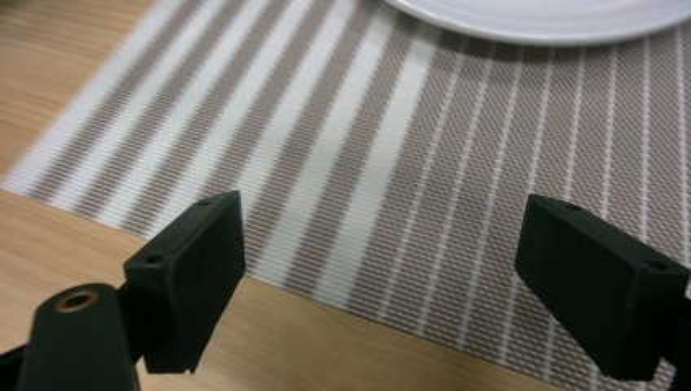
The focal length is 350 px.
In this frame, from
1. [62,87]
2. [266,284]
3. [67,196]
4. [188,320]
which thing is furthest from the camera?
[62,87]

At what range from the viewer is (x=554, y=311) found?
8.3 cm

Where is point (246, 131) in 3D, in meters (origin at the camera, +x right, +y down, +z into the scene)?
(-0.041, -0.028, 0.149)

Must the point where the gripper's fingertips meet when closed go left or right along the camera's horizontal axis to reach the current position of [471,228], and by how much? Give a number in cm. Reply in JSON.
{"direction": "right", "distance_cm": 3.6}

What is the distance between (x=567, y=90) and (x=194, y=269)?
0.520 ft

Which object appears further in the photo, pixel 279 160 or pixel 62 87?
pixel 62 87

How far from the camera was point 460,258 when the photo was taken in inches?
4.76

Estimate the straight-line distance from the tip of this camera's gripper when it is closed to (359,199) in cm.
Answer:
2.2

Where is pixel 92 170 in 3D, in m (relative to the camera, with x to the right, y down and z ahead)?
(-0.105, -0.011, 0.146)

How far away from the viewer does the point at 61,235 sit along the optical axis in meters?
0.134

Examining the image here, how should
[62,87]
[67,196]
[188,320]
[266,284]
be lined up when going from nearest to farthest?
[188,320], [266,284], [67,196], [62,87]

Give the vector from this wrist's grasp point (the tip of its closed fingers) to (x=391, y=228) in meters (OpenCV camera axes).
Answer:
(0.008, 0.003, 0.014)

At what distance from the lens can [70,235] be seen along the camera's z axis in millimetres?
134

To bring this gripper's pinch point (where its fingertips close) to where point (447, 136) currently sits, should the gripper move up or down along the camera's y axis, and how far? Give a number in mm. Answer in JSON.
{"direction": "up", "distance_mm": 33}

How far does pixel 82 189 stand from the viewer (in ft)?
0.466

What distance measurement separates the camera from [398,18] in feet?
0.567

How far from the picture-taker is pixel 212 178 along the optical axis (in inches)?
5.53

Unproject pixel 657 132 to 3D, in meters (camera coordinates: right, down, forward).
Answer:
(0.122, -0.025, 0.137)

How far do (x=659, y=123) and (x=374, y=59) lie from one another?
0.118 meters

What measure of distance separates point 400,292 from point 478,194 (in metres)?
0.047

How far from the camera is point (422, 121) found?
146 millimetres

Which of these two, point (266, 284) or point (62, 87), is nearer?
point (266, 284)

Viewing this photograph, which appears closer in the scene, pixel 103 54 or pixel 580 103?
pixel 580 103

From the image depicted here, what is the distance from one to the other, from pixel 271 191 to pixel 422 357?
0.079 meters

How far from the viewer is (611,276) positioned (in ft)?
0.218

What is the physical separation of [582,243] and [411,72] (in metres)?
0.108

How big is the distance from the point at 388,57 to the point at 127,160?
4.80 inches
